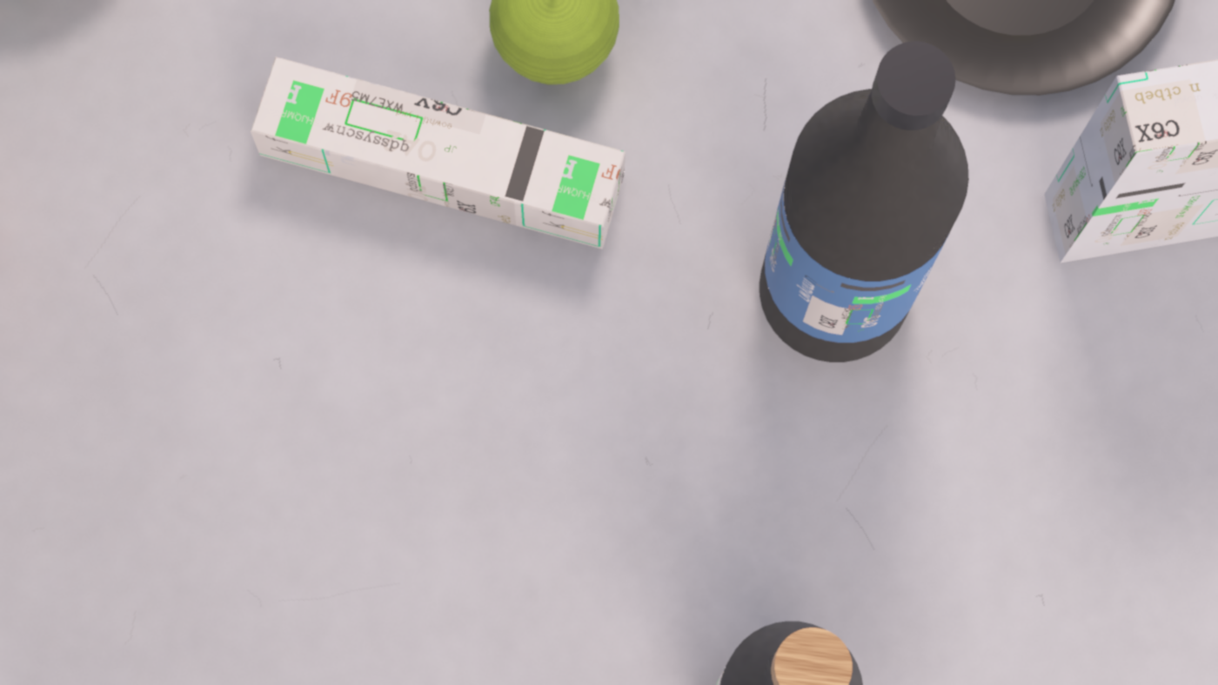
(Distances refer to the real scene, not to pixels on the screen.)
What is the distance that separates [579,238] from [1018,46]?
0.246 m

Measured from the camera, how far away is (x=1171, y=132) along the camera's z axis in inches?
41.49

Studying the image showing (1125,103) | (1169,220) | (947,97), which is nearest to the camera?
(947,97)

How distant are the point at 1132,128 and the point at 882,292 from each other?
0.425 feet

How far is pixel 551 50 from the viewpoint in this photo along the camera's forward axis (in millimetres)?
1188

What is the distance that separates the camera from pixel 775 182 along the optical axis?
1226 mm

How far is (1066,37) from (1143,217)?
12.7 centimetres

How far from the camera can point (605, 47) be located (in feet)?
3.940

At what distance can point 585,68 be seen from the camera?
1.202 metres

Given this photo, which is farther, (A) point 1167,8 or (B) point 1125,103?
(A) point 1167,8

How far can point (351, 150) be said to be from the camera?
46.70 inches

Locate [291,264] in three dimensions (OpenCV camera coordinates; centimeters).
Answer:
(-15.8, -3.9, 121.3)

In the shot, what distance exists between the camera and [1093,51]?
48.52 inches

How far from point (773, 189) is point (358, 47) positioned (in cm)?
22.4

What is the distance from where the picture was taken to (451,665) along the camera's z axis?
116.5cm

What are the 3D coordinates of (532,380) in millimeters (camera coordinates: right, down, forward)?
(-38, 19, 1200)

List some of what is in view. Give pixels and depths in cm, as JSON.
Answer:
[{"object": "box", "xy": [438, 152], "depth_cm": 118.7}]

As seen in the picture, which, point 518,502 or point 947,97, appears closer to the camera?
point 947,97
